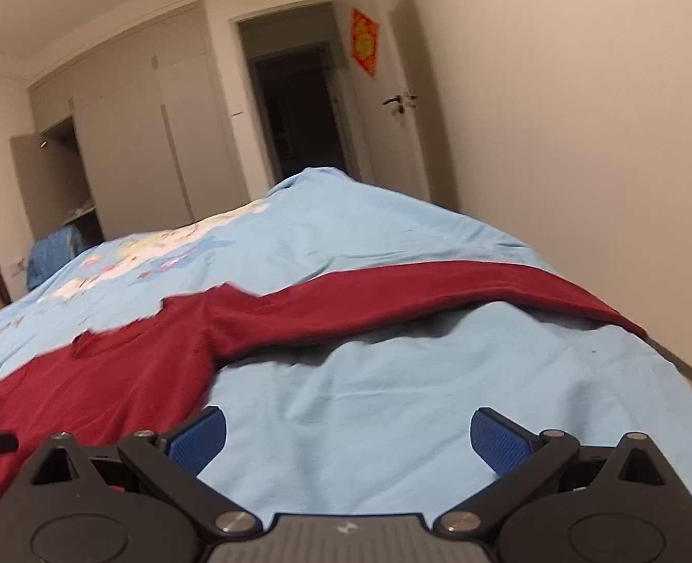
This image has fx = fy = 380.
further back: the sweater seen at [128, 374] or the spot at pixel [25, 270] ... The spot at pixel [25, 270]
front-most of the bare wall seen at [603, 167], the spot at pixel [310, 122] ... The bare wall seen at [603, 167]
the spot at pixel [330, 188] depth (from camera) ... 40.6 inches
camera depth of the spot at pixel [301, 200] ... 41.7 inches
